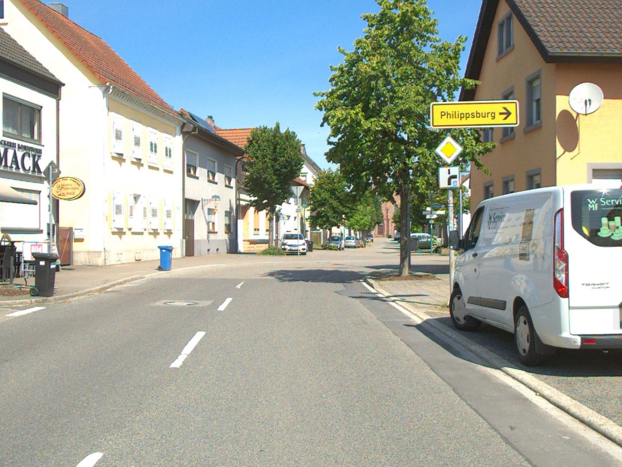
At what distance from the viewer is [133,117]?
3205cm

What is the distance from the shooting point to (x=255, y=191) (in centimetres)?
4525

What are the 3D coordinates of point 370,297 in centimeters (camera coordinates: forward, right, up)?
(1721, 145, -148)

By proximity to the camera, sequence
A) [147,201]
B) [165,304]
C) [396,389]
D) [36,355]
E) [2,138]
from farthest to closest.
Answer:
1. [147,201]
2. [2,138]
3. [165,304]
4. [36,355]
5. [396,389]

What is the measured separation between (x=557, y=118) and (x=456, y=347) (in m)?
12.4

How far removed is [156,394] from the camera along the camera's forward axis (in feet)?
22.1

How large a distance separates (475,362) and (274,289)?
1113 cm

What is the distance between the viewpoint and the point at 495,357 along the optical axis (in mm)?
8615

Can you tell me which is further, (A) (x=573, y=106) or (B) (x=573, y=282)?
(A) (x=573, y=106)

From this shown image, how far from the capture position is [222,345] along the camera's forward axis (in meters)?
9.69

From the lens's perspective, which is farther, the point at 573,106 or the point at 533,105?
the point at 533,105

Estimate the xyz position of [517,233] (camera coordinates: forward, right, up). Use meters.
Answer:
(8.54, 2.50, 0.00)

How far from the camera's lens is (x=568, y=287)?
280 inches

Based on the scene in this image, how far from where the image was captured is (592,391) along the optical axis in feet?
22.2

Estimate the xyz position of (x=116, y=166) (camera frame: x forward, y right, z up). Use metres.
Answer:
(30.18, -8.48, 2.76)

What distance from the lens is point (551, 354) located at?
7.74 meters

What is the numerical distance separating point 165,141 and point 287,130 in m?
11.6

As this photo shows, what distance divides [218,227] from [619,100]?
29.4 m

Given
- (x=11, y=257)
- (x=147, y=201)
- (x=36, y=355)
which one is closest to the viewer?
(x=36, y=355)

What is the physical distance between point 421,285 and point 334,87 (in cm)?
775

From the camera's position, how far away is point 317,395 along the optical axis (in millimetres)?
6728

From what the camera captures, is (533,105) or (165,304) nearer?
(165,304)

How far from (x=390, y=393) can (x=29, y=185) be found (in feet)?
63.4
